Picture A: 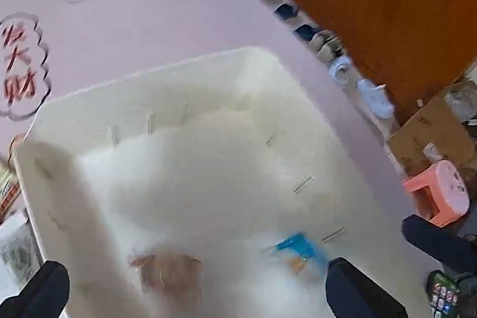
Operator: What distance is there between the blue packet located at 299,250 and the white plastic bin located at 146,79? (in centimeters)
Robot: About 20.9 centimetres apart.
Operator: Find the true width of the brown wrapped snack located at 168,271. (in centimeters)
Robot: It measures about 3.8 centimetres.
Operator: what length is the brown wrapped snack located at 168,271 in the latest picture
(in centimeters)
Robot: Around 6.1 centimetres long.
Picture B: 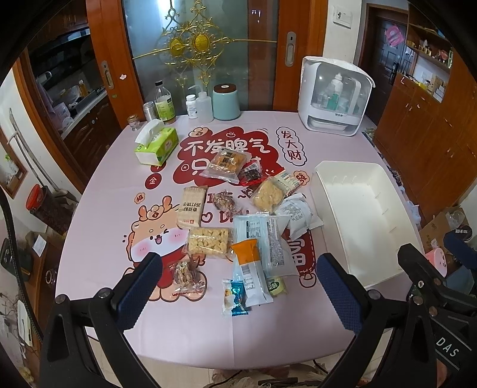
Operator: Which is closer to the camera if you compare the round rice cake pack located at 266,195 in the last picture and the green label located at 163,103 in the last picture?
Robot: The round rice cake pack sits closer.
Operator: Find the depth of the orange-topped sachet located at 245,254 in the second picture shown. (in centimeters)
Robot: Its depth is about 33.9 centimetres.
